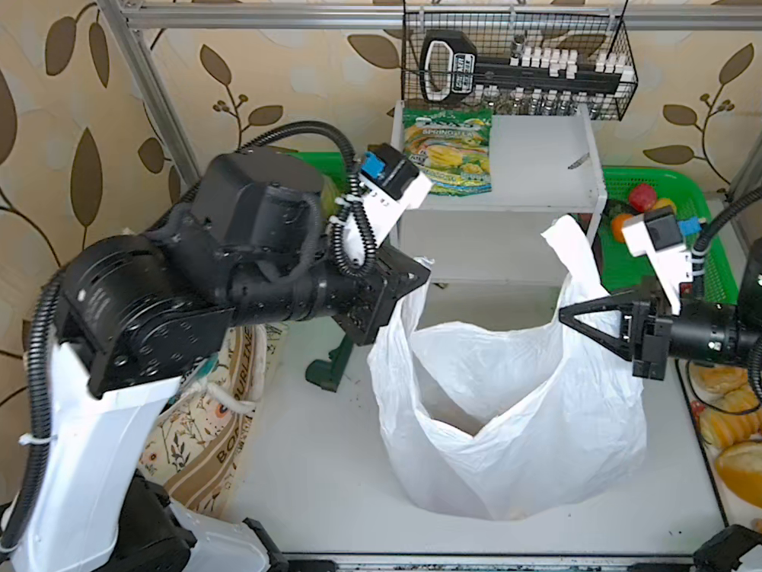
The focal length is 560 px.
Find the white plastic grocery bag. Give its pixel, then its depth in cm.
(491, 420), 57.6 cm
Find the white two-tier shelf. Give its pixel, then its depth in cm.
(540, 160), 81.5 cm
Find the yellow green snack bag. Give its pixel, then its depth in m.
(453, 150), 0.783 m
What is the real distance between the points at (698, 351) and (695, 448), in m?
0.47
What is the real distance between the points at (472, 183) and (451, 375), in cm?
25.9
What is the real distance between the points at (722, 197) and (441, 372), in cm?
90.9
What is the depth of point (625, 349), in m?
0.53
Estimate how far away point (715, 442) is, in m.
0.86
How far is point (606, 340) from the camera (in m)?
0.54
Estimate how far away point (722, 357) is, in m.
0.50
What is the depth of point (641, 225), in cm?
49.8
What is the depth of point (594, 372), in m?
0.57
